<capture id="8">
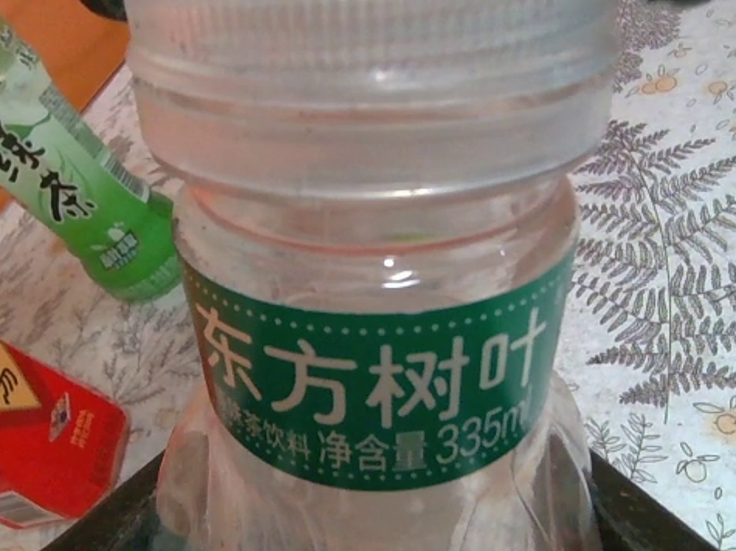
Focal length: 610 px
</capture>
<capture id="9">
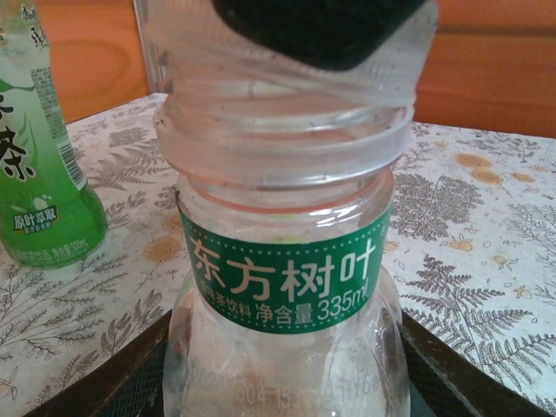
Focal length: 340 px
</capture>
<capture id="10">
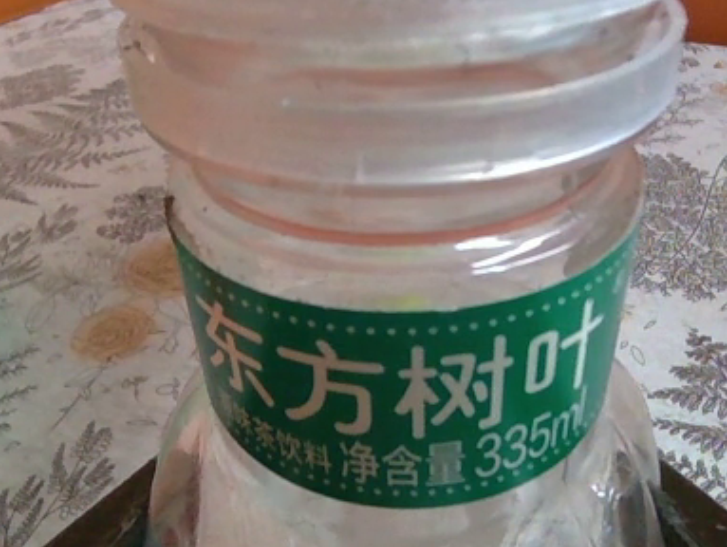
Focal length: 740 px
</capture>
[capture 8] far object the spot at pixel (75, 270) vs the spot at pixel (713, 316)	the spot at pixel (75, 270)
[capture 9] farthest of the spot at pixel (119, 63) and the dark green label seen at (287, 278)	the spot at pixel (119, 63)
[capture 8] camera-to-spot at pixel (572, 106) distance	6.6 centimetres
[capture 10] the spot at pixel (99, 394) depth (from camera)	23.4 centimetres
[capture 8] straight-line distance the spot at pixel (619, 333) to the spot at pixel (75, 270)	36.3 centimetres
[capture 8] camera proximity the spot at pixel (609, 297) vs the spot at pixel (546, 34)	the spot at pixel (546, 34)
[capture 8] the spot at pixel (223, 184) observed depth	6.7 centimetres
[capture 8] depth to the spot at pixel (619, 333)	23.3 centimetres
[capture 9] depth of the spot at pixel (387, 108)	5.7 centimetres
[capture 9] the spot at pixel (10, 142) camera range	19.1 centimetres
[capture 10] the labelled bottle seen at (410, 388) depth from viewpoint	6.2 centimetres
